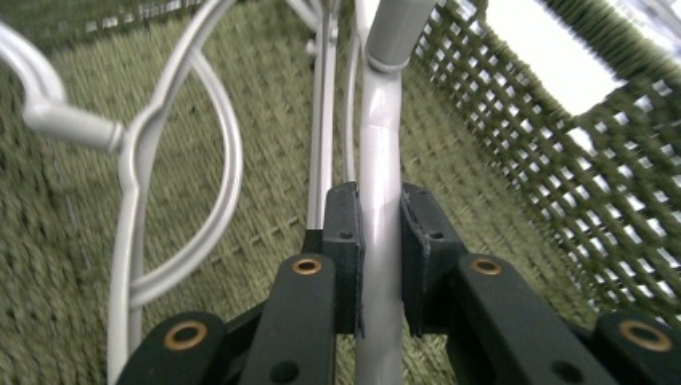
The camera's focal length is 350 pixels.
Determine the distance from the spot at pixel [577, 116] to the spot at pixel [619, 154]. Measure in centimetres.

2.6 centimetres

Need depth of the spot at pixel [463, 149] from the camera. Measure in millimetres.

238 millimetres

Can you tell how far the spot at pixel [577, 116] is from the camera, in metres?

0.171 metres

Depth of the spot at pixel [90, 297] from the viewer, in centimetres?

17.5 centimetres

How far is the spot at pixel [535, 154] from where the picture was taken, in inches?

8.0 inches

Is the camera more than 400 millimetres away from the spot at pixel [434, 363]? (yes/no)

no

